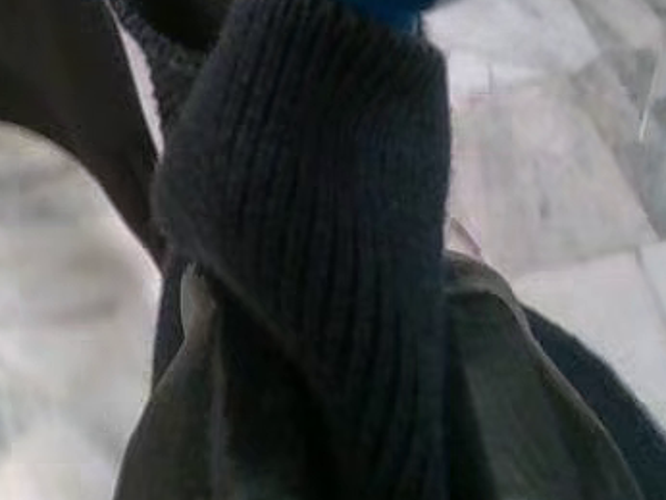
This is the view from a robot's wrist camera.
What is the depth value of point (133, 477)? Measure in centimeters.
Around 6.4 centimeters
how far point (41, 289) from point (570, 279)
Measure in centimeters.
Around 64.6 centimeters
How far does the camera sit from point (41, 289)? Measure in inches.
Around 36.0 inches
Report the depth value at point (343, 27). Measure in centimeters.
Around 6.3 centimeters
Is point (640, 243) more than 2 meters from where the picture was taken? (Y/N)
N
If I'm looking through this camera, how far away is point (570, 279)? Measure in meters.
Around 1.004 meters
